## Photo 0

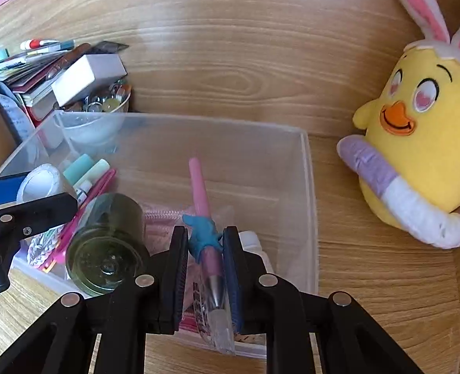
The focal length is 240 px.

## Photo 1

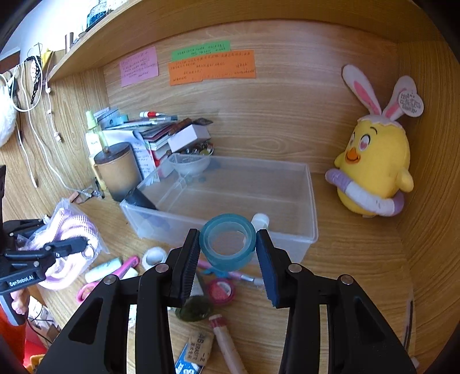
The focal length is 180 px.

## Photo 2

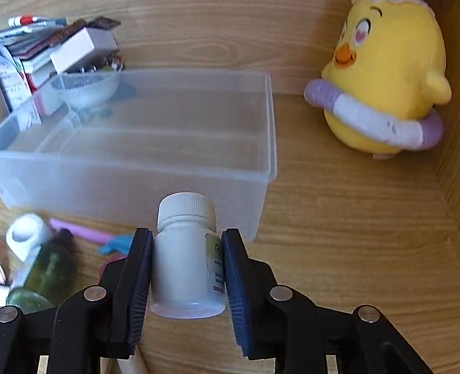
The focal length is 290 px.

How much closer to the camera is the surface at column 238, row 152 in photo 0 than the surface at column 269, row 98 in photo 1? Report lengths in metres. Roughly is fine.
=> 0.11 m.
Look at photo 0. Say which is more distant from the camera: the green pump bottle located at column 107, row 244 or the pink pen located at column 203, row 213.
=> The pink pen.
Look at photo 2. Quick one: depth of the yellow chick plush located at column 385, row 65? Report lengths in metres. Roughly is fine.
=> 0.22 m.
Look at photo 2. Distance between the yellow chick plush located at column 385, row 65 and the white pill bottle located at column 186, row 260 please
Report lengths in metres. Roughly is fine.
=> 0.24 m.
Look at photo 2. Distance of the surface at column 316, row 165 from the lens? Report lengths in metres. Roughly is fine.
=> 0.30 m.
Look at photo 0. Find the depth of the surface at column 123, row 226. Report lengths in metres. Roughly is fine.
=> 0.10 m.
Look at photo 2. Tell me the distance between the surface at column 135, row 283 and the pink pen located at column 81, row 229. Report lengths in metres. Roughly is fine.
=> 0.17 m.
